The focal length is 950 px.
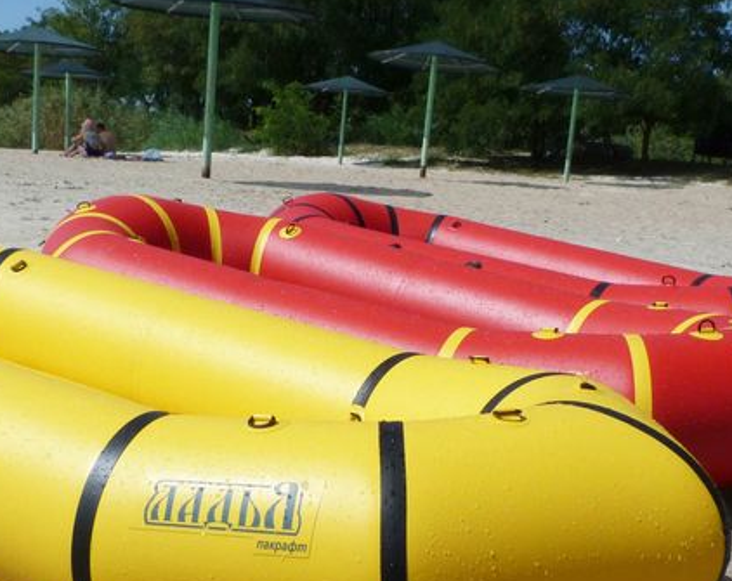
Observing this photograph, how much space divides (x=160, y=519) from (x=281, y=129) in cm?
2107

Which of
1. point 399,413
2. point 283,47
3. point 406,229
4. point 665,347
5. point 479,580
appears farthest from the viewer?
point 283,47

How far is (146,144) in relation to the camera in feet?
74.6

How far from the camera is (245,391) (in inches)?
104

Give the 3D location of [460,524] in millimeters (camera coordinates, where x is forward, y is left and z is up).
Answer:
(1793, -173, -435)

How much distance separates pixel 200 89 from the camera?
2890 cm

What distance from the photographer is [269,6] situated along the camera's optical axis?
11.0 metres

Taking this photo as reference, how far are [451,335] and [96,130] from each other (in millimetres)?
13717

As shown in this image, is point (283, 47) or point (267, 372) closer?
point (267, 372)

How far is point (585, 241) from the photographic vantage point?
334 inches

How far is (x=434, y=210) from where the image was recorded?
34.4 feet

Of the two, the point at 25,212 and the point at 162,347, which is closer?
the point at 162,347

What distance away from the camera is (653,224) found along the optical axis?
34.6ft

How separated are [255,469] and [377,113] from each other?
26.3 meters

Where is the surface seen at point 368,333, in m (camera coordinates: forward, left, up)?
(3.25, -0.01, -0.15)

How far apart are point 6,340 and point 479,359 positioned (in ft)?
5.19

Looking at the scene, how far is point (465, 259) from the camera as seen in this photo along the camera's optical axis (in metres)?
4.59

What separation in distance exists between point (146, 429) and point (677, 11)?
69.1 feet

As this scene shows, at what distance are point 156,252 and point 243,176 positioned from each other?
1052 centimetres

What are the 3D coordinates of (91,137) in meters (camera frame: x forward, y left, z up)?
(15.61, 4.61, 2.57)

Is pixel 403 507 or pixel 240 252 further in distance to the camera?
pixel 240 252

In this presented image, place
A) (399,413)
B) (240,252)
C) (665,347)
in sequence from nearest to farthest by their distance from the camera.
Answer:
(399,413)
(665,347)
(240,252)

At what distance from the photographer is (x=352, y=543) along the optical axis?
1786mm
